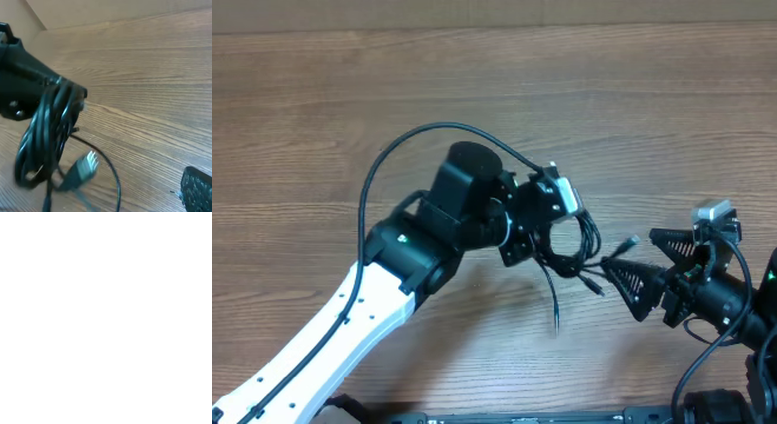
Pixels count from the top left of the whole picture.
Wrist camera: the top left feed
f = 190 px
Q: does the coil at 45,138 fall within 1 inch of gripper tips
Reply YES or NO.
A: NO
